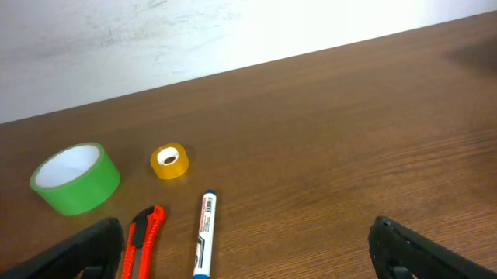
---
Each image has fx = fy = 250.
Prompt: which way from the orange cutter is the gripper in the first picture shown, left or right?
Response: Right.

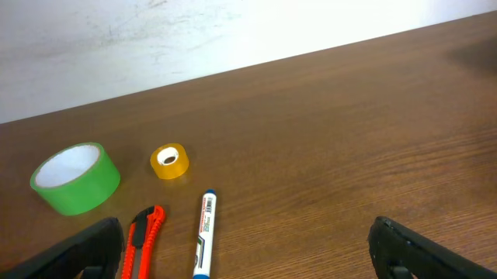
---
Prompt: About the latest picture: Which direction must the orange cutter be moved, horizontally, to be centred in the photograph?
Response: Right.

